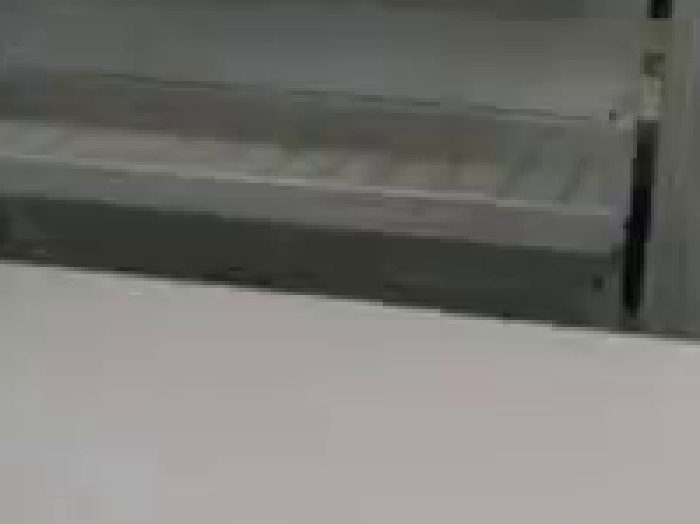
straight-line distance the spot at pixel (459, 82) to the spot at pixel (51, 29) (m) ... 0.51
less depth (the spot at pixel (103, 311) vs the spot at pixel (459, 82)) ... spot at pixel (103, 311)
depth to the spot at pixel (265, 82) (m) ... 1.46
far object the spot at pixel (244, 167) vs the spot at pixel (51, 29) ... spot at pixel (51, 29)
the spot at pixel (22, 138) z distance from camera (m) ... 1.25
